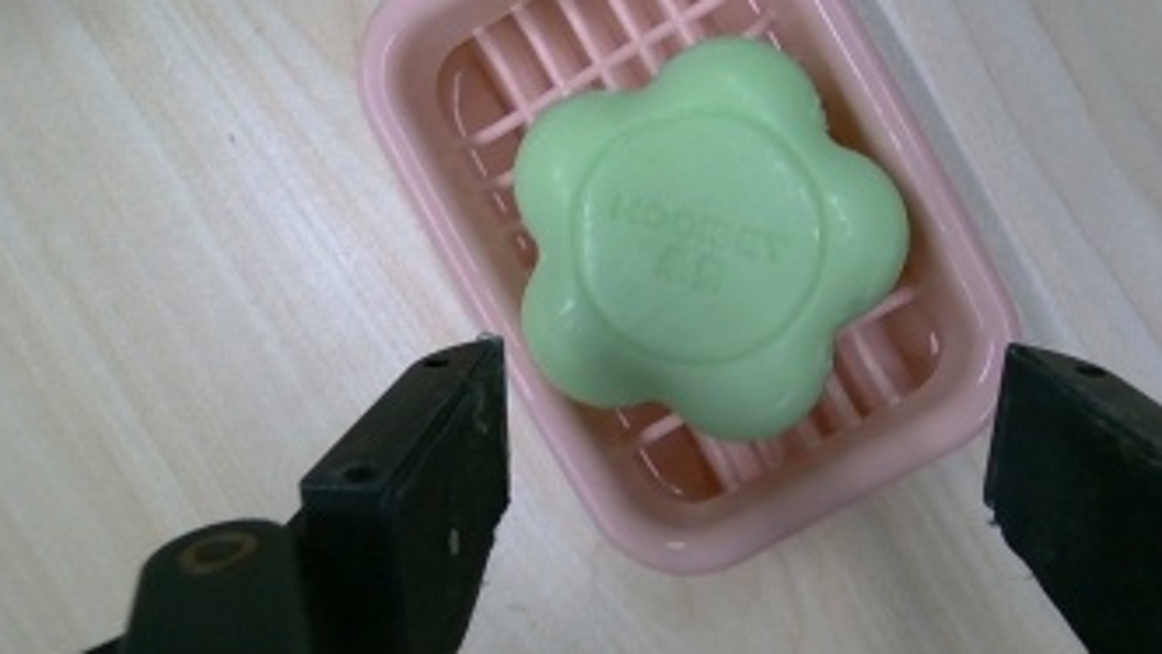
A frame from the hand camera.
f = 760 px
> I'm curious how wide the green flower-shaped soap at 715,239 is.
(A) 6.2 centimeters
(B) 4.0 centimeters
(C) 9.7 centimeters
A
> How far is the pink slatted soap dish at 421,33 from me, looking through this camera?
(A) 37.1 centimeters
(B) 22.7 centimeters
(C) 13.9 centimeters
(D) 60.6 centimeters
C
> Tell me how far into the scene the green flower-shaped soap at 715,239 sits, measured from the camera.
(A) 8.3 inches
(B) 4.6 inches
B
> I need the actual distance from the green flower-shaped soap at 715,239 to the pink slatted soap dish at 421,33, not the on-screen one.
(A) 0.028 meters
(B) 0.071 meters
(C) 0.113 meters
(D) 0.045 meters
B
